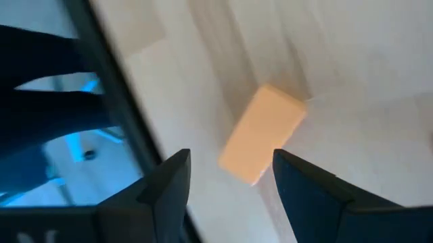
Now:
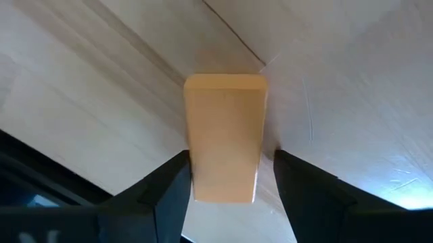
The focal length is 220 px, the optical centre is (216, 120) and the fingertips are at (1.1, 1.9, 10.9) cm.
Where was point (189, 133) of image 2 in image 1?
[240, 120]
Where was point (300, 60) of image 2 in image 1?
[334, 105]
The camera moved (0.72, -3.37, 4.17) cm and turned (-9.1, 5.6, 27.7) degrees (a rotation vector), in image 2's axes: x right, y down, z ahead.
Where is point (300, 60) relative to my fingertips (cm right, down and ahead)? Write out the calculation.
Match in image 1: (334, 105)
Lens distortion: small
Corrected for the turn = (334, 105) rotated by (9.1, -5.6, -27.7) degrees = (284, 23)
Parallax in y = 23 - 60 = -37 px
Pixels from centre = 23 - 120 = -97 px
Depth = (focal length * move down - pixels from centre * move ahead) / parallax = (220 * (-3.37) - (-97) * 4.17) / (-37) = (-741.4 - (-404.49)) / (-37) = -336.91 / (-37) = 9.1 cm
Right of the camera = (x - centre x) * depth / focal length = (300 - 216) * 9.1 / 220 = 3.5 cm
Down from the camera = (y - centre y) * depth / focal length = (60 - 120) * 9.1 / 220 = -2.5 cm
Offset = (right, down, depth) - fingertips = (3.5, -2.5, 9.1) - (1.1, 1.9, 10.9) = (2.4, -4.4, -1.8) cm
Would closing now pinch that exact spot? no
